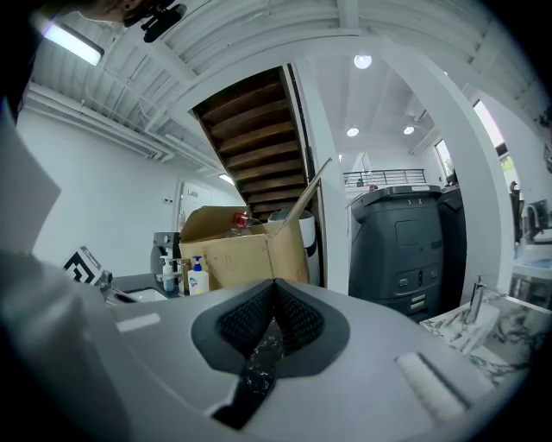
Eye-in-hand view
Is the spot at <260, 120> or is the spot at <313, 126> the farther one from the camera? The more distant is the spot at <260, 120>.
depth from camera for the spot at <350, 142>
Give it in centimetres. Maybe 452 centimetres.
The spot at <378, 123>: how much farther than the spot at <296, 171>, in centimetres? The spot at <378, 123> sits 149 centimetres further back.
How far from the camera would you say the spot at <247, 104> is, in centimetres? The spot at <247, 104> sits about 128 centimetres away.
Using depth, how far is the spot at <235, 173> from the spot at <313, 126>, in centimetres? 177 centimetres
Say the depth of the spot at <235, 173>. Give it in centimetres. The camera is 212 centimetres from the spot at <235, 173>.
